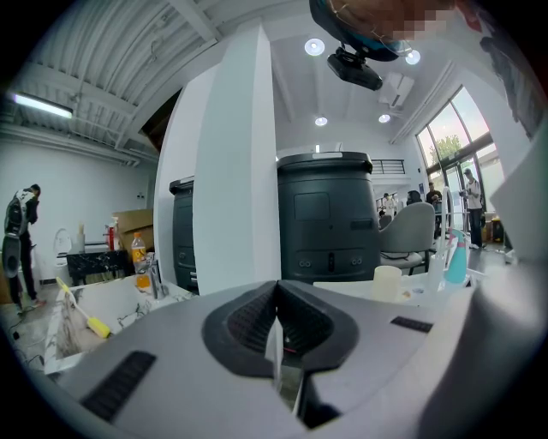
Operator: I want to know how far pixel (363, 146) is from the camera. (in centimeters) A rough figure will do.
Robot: 472 cm
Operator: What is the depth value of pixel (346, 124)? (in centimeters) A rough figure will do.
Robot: 477 cm
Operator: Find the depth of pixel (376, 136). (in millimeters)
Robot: 4461 mm
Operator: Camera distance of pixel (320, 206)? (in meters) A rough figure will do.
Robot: 0.53 m
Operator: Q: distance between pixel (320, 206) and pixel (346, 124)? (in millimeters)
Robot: 6788 mm
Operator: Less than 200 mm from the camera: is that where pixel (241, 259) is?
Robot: no
